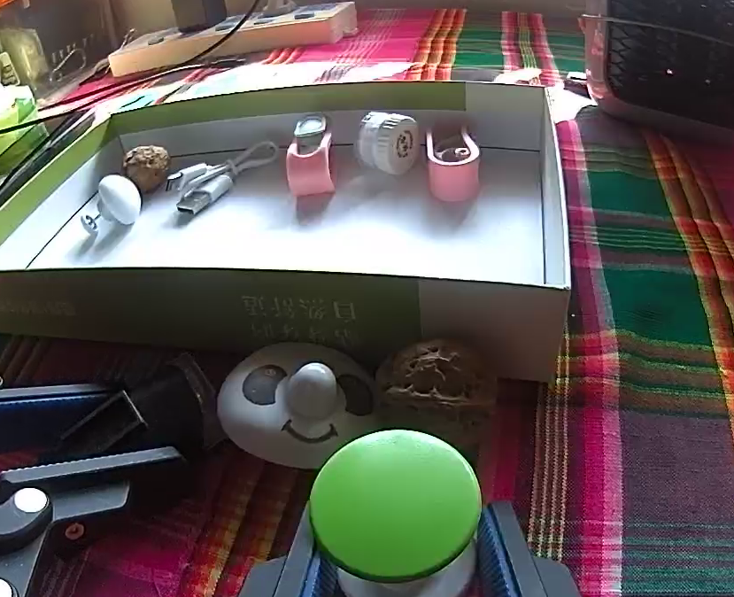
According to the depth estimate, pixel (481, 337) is 5.6 inches from the camera.
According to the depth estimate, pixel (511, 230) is 8.0 inches from the camera.
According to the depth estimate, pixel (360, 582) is 4.0 inches from the camera.
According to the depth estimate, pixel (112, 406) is 5.5 inches from the camera.
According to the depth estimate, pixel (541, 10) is 20.3 inches from the camera.
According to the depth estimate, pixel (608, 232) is 7.9 inches from the camera.
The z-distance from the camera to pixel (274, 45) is 17.9 inches.
